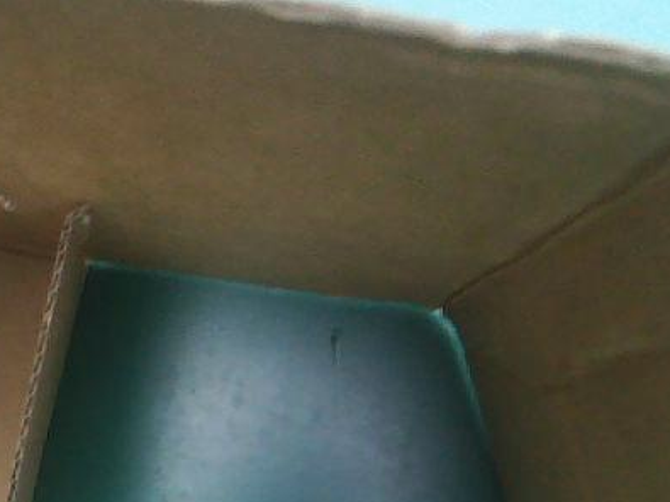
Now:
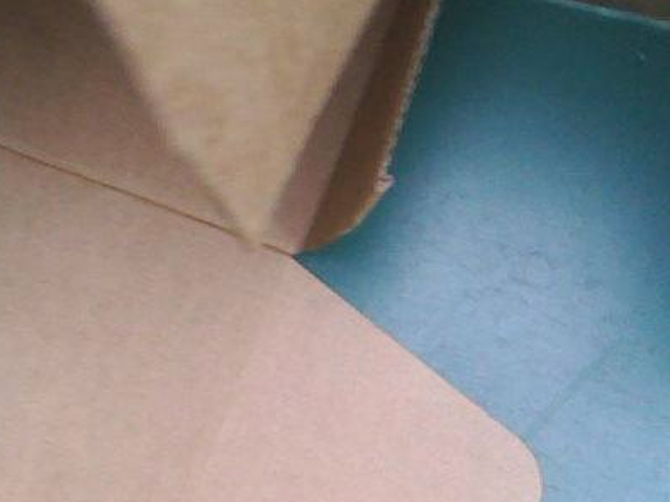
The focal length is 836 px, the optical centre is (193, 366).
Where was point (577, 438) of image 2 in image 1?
out of view
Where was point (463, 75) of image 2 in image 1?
[148, 359]
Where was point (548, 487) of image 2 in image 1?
out of view
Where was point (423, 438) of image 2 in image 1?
out of view
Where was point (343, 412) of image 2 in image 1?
out of view
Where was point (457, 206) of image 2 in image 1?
out of view
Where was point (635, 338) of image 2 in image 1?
out of view
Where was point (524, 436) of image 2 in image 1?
out of view
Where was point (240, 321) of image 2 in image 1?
out of view
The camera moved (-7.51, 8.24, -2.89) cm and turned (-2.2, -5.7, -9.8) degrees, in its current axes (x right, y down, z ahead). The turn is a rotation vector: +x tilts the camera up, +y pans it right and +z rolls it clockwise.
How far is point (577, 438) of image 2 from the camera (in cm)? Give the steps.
Same point in image 1: out of view, so can't triangulate
Depth ≈ 26.1 cm
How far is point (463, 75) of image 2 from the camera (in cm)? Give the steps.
Same point in image 1: (148, 359)
Lens distortion: small
Without the rotation = (148, 359) rotated by (2.2, 5.7, 9.8) degrees = (235, 327)
Parallax in y = 327 − 75 = 252 px
Pixels from centre = 327 − 366 = -39 px
Depth = (focal length × move down − pixels from centre × move ahead) / parallax = (836 × 8.24 − (-39) × (-2.89)) / 252 = (6888.64 − 112.71) / 252 = 6775.93 / 252 = 26.9 cm
